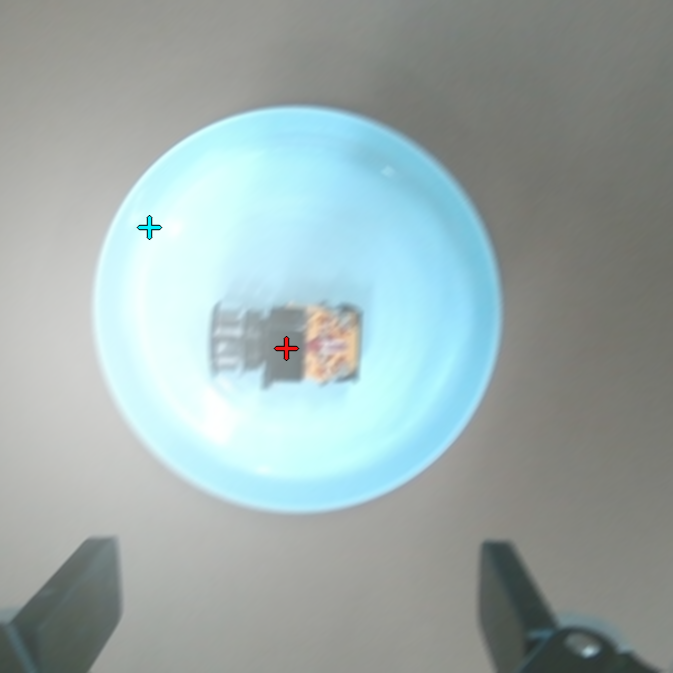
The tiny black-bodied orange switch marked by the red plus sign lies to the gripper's left.
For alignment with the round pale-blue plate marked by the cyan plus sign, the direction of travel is left.
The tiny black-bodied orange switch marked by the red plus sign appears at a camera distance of 27 centimetres.
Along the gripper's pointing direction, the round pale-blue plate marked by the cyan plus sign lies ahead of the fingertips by 13 centimetres.
